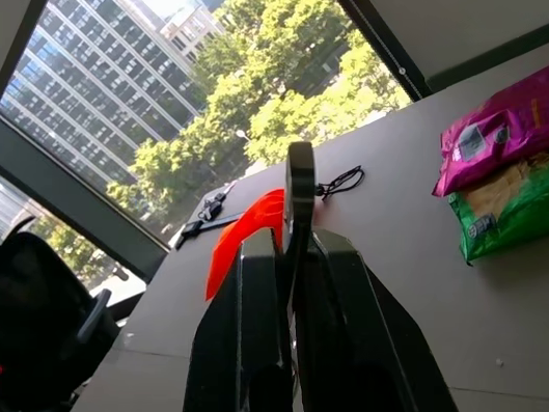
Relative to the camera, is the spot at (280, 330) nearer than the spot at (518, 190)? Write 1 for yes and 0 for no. 1
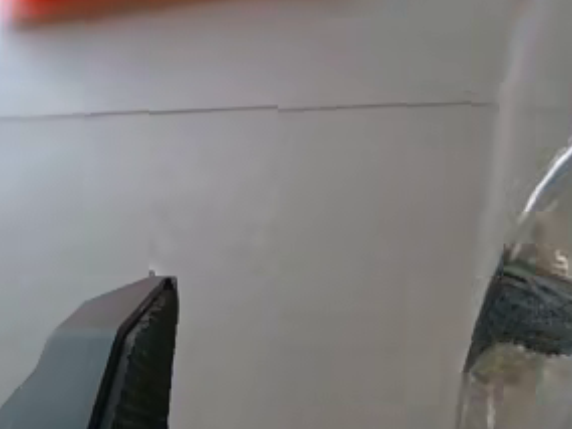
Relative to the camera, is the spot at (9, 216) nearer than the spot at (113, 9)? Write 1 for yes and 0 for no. 1
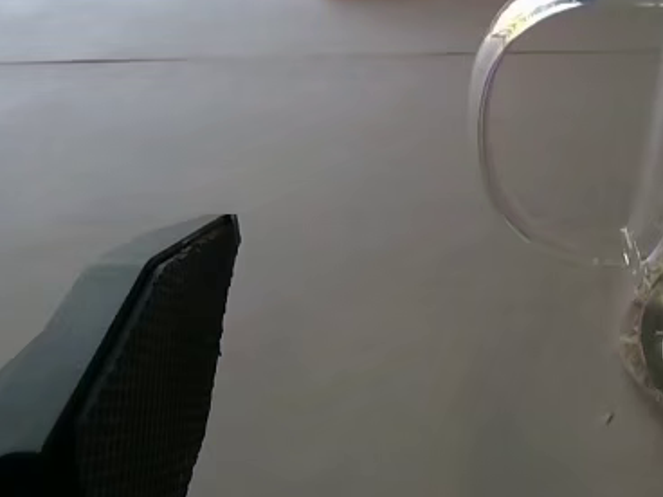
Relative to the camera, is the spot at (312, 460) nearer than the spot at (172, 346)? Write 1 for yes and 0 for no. 0
